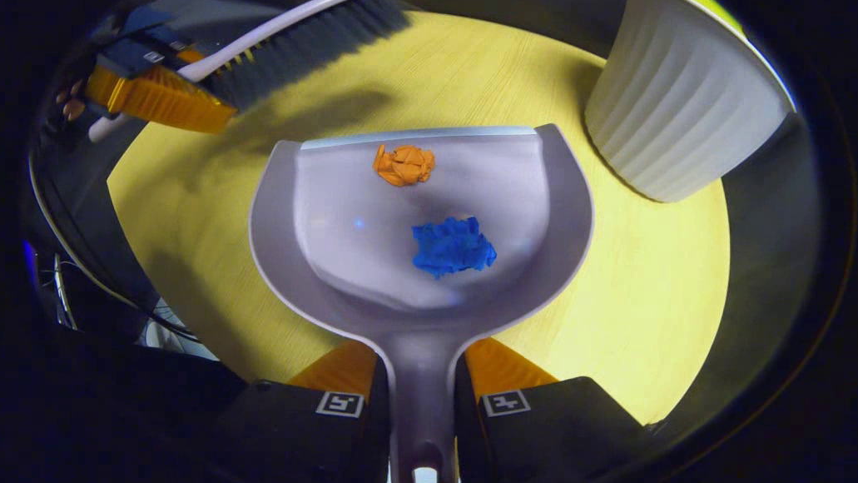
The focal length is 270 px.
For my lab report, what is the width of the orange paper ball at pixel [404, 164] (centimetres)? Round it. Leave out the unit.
4
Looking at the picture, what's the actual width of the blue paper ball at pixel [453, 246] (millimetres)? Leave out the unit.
44
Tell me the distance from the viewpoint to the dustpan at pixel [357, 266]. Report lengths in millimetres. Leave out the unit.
162
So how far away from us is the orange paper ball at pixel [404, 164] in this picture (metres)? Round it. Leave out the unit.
0.17
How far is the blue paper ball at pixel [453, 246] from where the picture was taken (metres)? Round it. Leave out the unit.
0.15
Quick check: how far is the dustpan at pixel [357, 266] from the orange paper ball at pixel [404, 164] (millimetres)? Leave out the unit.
80
